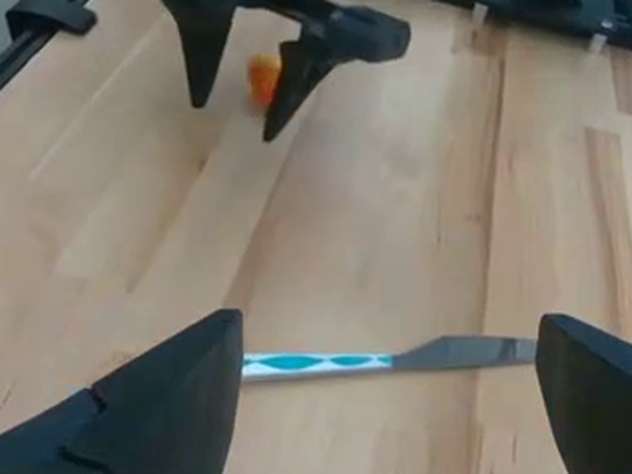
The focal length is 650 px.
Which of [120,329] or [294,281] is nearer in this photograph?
[120,329]

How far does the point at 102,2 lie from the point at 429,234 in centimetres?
32.7

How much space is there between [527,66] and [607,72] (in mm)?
72

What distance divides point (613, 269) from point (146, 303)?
0.912 ft

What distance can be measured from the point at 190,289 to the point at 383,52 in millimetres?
166

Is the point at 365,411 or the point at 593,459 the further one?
the point at 365,411

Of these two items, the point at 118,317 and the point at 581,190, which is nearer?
the point at 118,317

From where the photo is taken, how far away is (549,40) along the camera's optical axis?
559mm

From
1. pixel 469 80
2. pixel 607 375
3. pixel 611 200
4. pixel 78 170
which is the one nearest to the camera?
pixel 607 375

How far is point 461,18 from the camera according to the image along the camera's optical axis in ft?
1.860

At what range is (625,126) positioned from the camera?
49.2 cm

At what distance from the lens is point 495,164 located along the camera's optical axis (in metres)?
0.444

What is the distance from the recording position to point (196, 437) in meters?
0.084

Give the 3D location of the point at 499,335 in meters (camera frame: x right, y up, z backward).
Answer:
(0.101, -0.054, -0.352)

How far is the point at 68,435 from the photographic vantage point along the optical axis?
6.5cm

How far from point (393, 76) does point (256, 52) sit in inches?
4.24

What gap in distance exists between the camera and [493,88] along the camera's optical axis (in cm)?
50.2

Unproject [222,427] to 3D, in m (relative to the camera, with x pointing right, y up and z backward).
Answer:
(-0.013, -0.028, -0.095)

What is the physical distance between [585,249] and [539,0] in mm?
263

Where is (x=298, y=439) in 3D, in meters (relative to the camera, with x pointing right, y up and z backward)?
(-0.008, -0.094, -0.303)

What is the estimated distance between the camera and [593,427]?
0.281ft

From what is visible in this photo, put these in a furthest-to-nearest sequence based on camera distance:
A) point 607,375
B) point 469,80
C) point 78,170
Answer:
point 469,80, point 78,170, point 607,375

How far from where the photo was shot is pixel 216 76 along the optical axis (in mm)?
472
